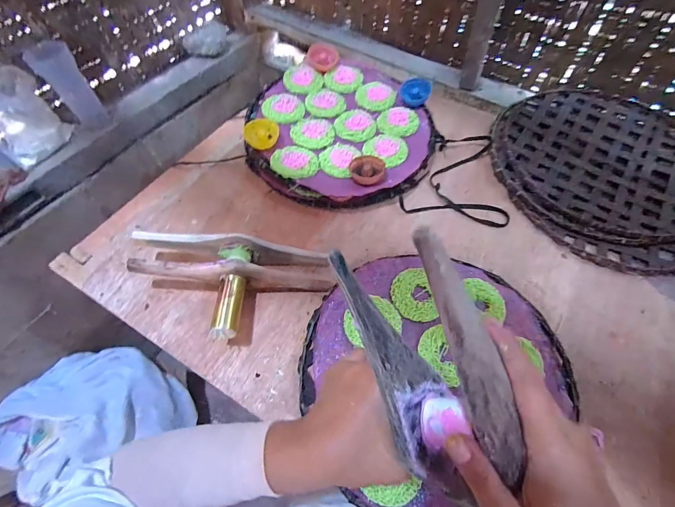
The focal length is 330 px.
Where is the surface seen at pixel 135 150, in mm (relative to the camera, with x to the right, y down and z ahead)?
(-530, -270, 865)

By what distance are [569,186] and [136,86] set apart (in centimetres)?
108.4

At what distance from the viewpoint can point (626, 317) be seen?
48.6 cm

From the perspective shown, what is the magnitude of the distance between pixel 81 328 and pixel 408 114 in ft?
3.623

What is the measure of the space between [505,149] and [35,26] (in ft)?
3.291

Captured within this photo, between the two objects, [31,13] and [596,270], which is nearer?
[596,270]

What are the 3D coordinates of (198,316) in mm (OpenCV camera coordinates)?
(-201, 91, 473)

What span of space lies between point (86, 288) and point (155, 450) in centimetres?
33.1

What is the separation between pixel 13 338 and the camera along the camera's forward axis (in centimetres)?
82.7

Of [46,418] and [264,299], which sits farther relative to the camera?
[46,418]

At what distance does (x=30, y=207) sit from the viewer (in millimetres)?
742

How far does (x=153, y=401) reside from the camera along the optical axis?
3.234 ft

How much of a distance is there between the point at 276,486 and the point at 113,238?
49.1cm

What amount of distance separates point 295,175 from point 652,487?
63.5cm

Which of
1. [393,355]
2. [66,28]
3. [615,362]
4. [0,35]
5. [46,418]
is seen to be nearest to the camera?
[393,355]

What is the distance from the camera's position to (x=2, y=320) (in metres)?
0.780

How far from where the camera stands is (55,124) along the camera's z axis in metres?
0.761

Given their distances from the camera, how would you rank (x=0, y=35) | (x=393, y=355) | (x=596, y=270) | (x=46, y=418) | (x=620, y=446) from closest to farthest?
(x=393, y=355) < (x=620, y=446) < (x=596, y=270) < (x=0, y=35) < (x=46, y=418)

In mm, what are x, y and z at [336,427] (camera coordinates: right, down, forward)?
(-1, 124, 231)

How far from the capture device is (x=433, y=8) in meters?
0.796

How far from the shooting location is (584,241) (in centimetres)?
53.9

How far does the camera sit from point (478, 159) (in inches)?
25.32

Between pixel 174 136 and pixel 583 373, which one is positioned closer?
pixel 583 373
